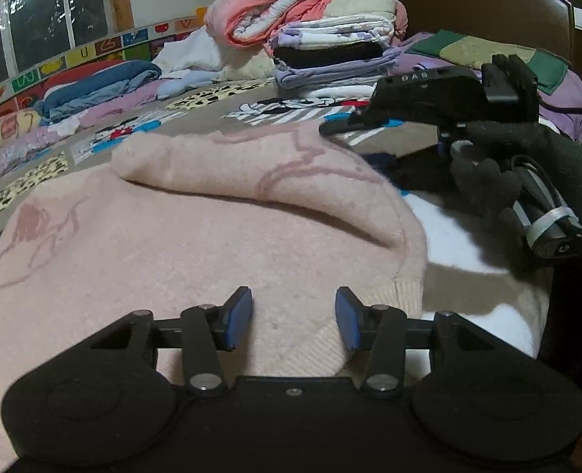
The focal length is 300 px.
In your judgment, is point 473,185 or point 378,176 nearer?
point 473,185

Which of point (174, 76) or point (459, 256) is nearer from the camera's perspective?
point (459, 256)

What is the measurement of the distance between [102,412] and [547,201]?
225 millimetres

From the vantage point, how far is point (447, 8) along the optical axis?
2.399ft

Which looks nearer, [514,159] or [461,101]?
[514,159]

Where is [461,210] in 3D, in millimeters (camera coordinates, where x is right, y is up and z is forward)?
(148, 21, 229)

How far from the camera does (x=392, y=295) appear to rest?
0.165 metres

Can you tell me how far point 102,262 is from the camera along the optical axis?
8.63 inches

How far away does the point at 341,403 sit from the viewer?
57 millimetres

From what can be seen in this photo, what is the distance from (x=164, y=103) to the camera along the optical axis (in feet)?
3.009

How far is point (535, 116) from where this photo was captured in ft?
0.517

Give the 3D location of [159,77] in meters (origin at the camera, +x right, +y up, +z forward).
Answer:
(-0.609, 0.721, 1.128)

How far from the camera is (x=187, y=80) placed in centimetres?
103.7

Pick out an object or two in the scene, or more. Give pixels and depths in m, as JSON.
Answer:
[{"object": "dark headboard", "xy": [474, 7], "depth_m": 0.655}, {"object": "thick roll", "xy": [253, 167], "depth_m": 0.242}, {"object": "blue garment", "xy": [101, 83], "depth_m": 0.978}, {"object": "pink sweater", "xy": [173, 255], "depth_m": 0.219}]

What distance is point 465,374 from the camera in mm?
58

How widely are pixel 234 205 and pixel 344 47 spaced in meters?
0.484

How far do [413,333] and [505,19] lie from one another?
1.127m

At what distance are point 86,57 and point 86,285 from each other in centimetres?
169.0
